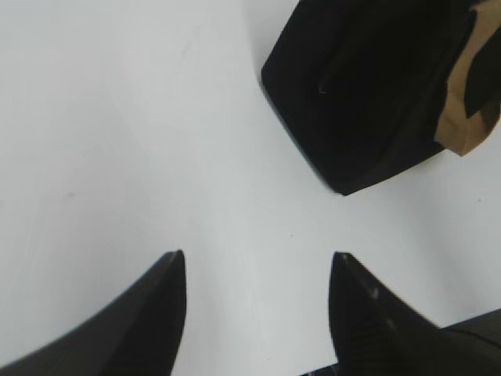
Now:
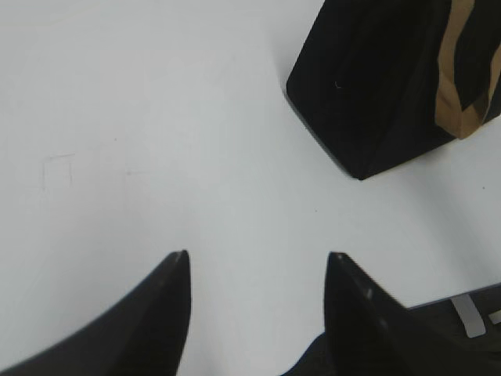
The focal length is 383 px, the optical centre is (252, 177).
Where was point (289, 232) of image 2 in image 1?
[261, 265]
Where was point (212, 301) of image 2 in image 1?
hidden
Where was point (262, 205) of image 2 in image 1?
[231, 232]
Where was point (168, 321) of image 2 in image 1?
on the gripper
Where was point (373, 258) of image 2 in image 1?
hidden
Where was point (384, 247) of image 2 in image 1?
hidden
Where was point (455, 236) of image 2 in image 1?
[446, 262]
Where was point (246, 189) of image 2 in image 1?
[212, 211]
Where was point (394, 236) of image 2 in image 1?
[379, 265]
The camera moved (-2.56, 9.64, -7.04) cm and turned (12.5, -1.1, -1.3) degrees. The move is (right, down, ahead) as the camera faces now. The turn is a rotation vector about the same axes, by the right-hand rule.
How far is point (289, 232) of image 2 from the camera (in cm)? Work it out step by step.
Same point in image 1: (261, 265)
Lens distortion: small
With the camera's turn undone = (261, 265) rotated by (-12.5, 1.1, 1.3) degrees = (266, 360)
Disparity in y = 360 − 232 = 128 px
Pixels from centre = 360 − 177 = 183 px
Depth = (focal length × move down − pixels from centre × move ahead) ÷ disparity = (383 × 9.64 − 183 × (-7.04)) ÷ 128 = (3692.12 − (-1288.32)) ÷ 128 = 4980.44 ÷ 128 = 38.9 cm
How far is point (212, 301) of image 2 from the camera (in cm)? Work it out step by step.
Same point in image 1: hidden, so can't triangulate
Depth ≈ 34.6 cm
